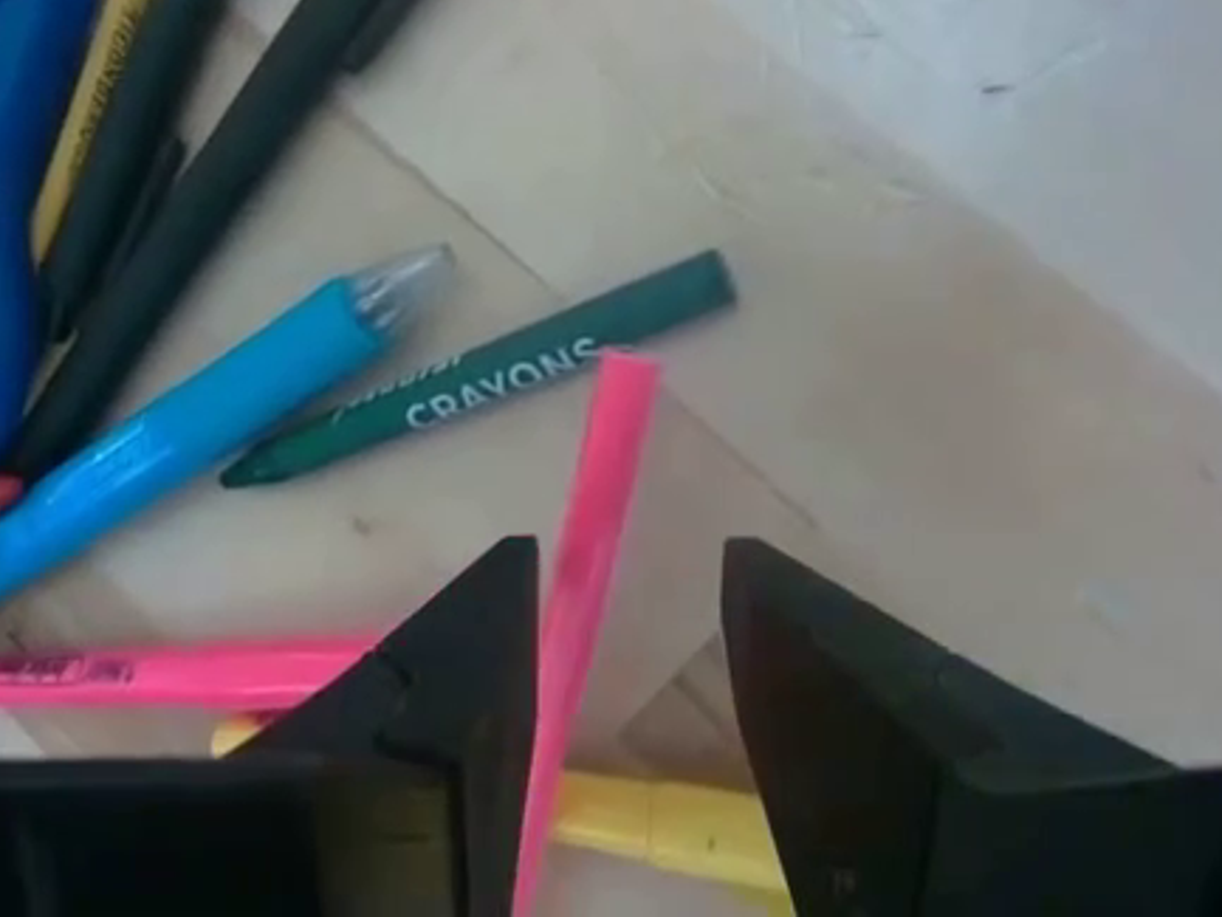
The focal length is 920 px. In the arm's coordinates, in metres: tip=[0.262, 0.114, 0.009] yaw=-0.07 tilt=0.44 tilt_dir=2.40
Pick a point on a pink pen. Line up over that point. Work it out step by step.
Pink pen: pixel (594, 523)
Spot straight below the gripper: (673, 533)
Offset right in the picture ~ -0.008 m
Offset up in the picture ~ 0.003 m
Picture right, in the arm's axes = (cos(yaw), sin(yaw)) = (cos(-0.07), sin(-0.07)) = (0.998, -0.070)
Picture up, in the arm's axes = (-sin(yaw), cos(yaw)) = (0.070, 0.998)
Move = offset right * picture right + offset up * picture up = -0.008 * (0.998, -0.070) + 0.003 * (0.070, 0.998) = (-0.008, 0.004) m
Target = tip + move = (0.262, 0.114) + (-0.008, 0.004) = (0.254, 0.118) m
Distance to move = sqrt((-0.008)**2 + 0.004**2) = 0.009 m
Lined up to begin with (within 0.02 m)? 0.009 < 0.02, so yes
